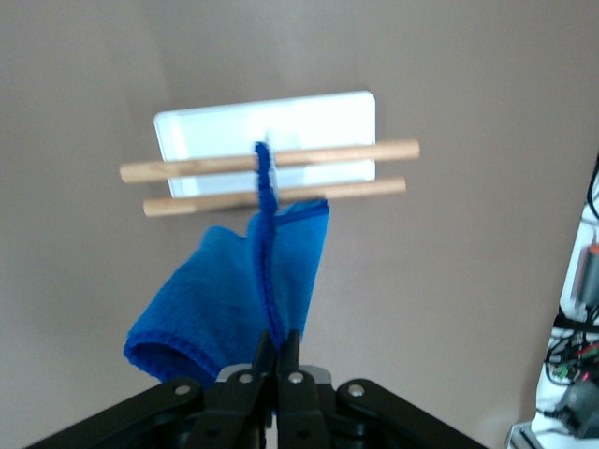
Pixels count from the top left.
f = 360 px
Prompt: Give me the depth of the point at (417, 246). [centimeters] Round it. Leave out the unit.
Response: 51

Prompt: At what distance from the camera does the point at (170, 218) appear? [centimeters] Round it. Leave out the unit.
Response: 44

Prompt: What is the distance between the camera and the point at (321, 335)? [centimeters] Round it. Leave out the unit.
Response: 55

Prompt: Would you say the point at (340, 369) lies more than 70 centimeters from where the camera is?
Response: no

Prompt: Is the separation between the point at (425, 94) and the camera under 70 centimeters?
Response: yes

